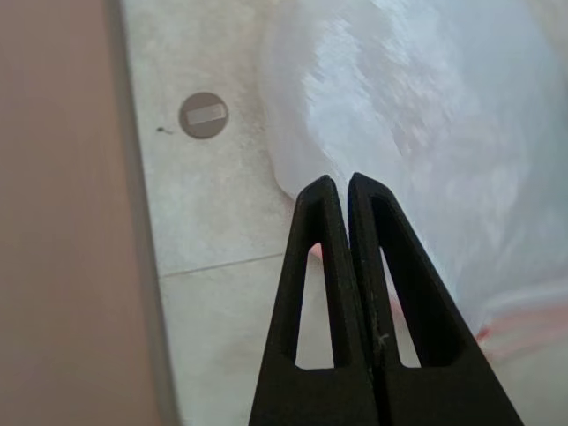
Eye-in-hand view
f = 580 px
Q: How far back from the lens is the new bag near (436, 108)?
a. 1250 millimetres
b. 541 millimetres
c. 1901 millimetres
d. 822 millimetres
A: b.
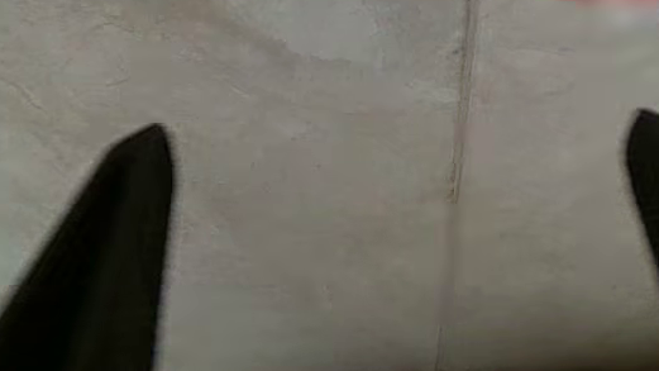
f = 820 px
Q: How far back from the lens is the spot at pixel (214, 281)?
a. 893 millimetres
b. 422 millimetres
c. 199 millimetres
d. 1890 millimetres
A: b.
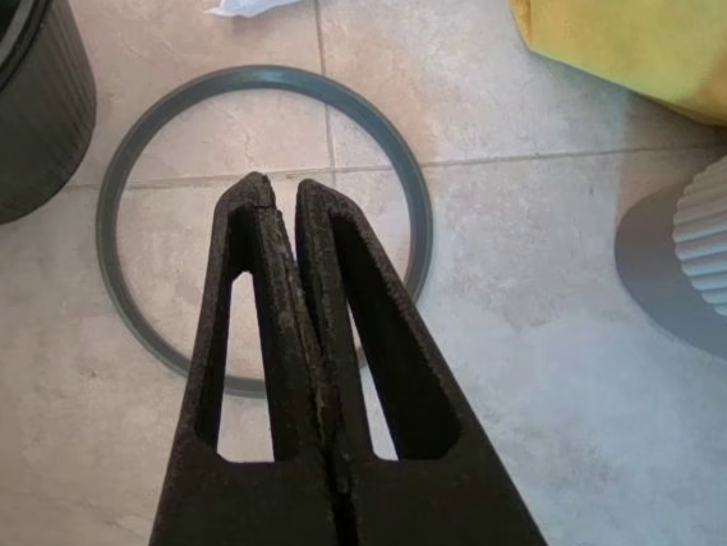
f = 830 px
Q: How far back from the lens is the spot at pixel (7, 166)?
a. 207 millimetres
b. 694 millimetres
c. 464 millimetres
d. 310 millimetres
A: c.
